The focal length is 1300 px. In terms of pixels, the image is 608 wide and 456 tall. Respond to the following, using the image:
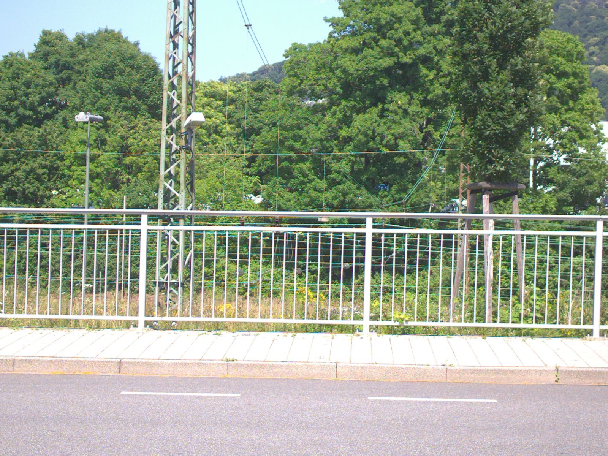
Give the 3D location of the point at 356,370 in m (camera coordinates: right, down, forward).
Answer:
(0.48, 1.29, 11.93)

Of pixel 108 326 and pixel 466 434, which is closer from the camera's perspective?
pixel 466 434

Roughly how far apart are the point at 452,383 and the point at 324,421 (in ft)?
8.75

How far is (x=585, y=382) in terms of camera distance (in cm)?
1180

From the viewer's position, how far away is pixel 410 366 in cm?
1201

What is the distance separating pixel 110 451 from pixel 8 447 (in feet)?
2.11

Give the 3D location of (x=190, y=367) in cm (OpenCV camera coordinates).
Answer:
(-105, 128, 1200)

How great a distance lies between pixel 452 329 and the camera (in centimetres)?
1449

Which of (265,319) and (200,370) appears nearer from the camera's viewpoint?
(200,370)

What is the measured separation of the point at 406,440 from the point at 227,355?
4150mm

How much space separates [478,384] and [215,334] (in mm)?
3288

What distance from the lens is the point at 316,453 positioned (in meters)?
8.02

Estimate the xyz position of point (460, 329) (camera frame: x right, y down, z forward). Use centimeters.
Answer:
(174, 112, 1452)

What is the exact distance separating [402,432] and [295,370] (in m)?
3.27

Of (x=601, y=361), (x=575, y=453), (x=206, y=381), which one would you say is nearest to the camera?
(x=575, y=453)

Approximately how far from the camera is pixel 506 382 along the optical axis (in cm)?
1185

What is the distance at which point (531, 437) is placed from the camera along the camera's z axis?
872 cm

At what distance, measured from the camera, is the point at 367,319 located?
14.5 metres

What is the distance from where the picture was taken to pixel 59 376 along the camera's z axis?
38.8 feet

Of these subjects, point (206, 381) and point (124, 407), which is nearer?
point (124, 407)

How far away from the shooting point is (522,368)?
39.3 ft

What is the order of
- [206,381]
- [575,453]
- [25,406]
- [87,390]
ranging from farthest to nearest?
[206,381]
[87,390]
[25,406]
[575,453]

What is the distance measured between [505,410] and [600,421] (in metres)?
0.78
